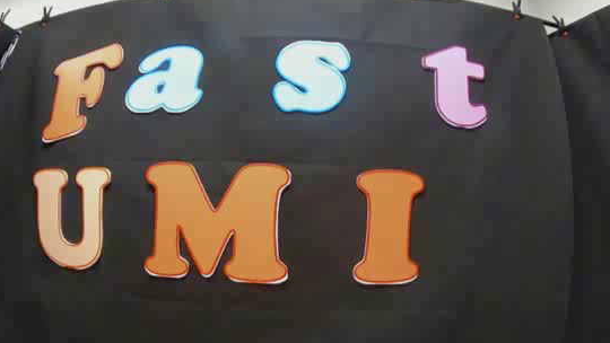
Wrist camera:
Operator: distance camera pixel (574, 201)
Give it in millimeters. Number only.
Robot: 914
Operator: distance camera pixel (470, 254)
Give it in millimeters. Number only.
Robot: 848
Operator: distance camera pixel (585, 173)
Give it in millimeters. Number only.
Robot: 898
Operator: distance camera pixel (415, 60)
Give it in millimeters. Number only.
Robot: 997
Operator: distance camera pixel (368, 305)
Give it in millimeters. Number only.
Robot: 816
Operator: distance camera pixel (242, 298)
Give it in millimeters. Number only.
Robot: 820
